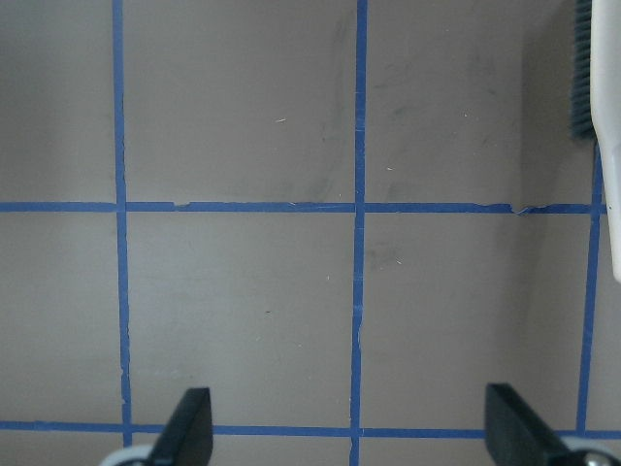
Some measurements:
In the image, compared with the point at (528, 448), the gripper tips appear higher.
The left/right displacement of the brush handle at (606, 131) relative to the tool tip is 243mm to the right.
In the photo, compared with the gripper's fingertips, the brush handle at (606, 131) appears higher.
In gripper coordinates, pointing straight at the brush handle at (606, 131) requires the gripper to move up.
